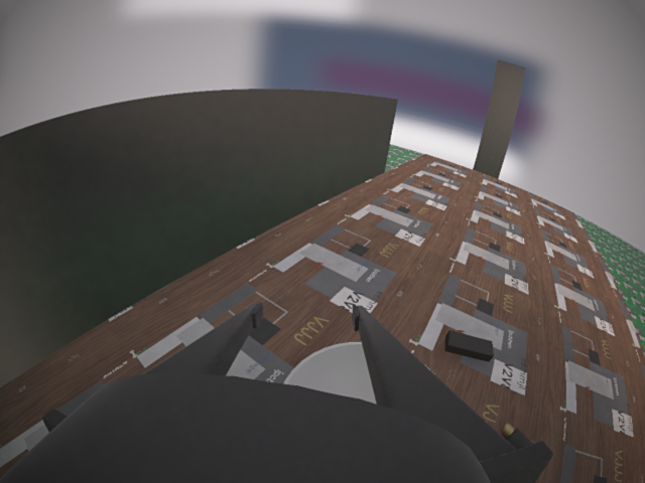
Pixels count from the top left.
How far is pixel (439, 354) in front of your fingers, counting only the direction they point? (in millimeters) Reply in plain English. Along where the gripper points, the separation between its tips and pixel (439, 354) is 133 mm.
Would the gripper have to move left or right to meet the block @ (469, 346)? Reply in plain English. To bring the tool in line with the block @ (469, 346), nudge it right.
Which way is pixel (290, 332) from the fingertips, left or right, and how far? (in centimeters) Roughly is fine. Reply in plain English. With respect to the gripper tips, the lateral displacement of pixel (290, 332) is 3 cm to the left.
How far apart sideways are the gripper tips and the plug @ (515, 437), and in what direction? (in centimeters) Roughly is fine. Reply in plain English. The lateral shift required before the jaws line up with the plug @ (515, 437) is 20 cm to the right.
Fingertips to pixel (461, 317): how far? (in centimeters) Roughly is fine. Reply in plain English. Pixel (461, 317) is located 30 cm from the end effector's fingertips.
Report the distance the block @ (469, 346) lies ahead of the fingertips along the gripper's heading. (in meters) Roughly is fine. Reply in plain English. The fingertips would come level with the block @ (469, 346) after a forward move of 0.13 m.
